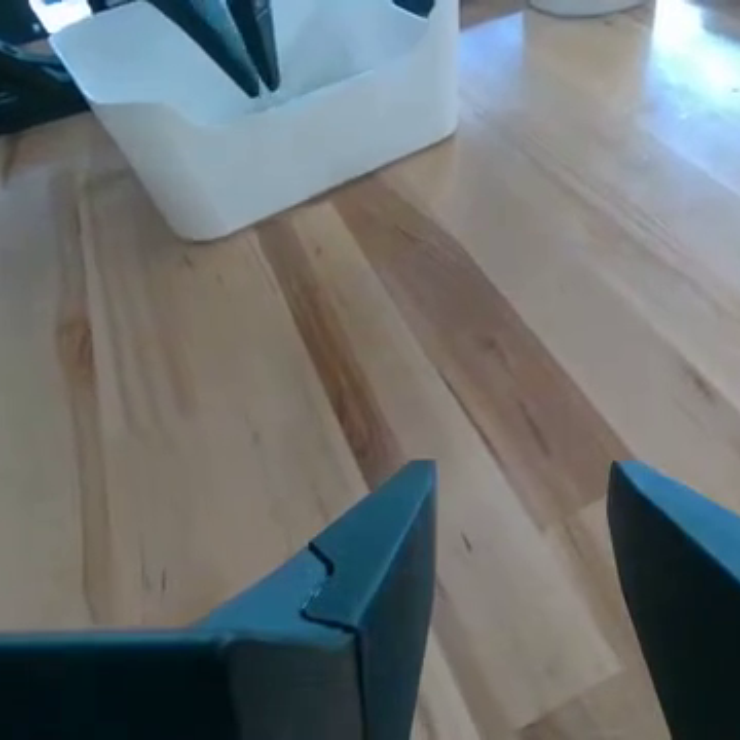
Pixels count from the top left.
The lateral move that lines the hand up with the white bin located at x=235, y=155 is 13.2 centimeters left.
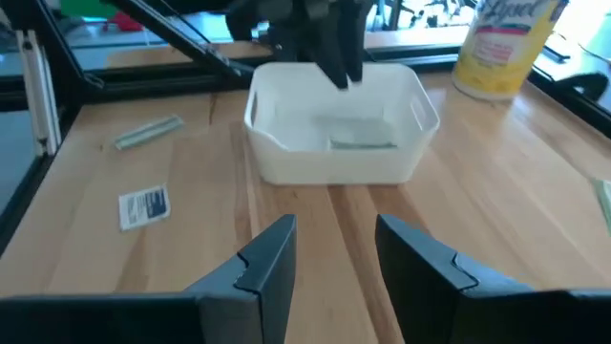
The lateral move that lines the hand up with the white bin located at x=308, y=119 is 1.5 centimeters left.
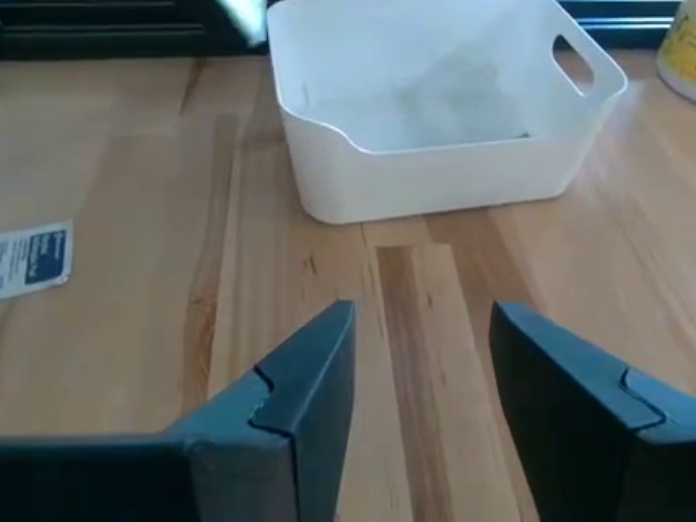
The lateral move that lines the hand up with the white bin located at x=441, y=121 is 3.3 centimeters right.
